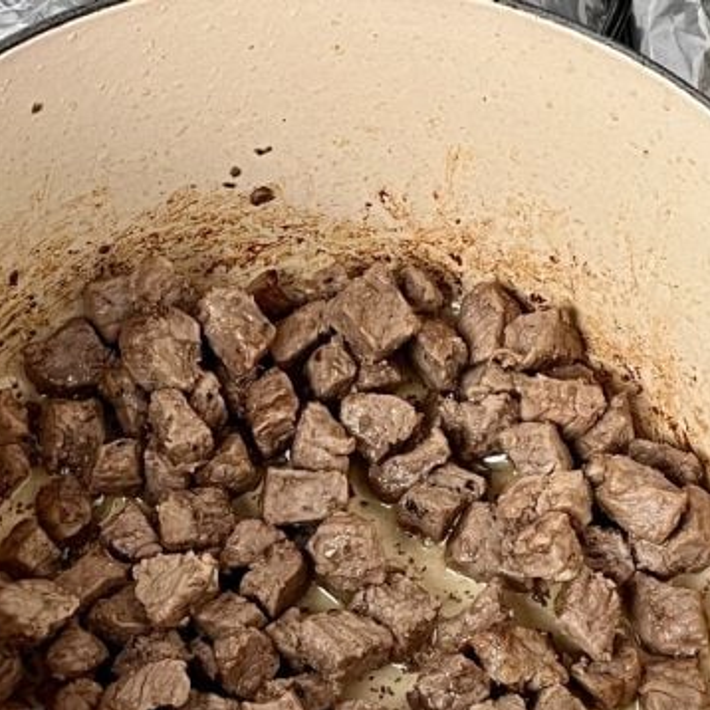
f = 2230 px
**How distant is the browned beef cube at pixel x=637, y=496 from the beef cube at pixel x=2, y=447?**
153 mm

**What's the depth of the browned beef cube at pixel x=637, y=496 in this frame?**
529 mm

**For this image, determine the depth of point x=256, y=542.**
530 mm

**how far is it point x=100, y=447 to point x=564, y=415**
114 mm

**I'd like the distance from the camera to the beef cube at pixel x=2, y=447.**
541 mm

